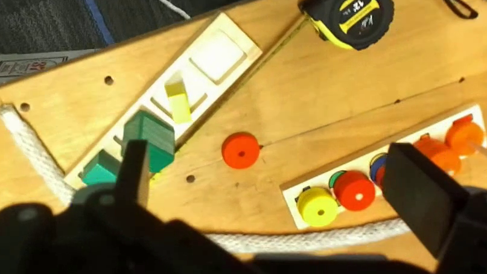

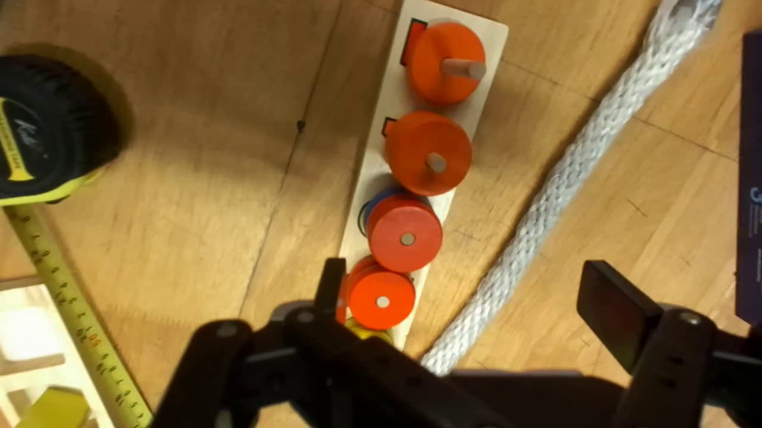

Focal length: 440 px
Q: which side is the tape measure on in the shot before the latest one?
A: Right.
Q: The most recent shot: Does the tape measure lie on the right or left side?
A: Left.
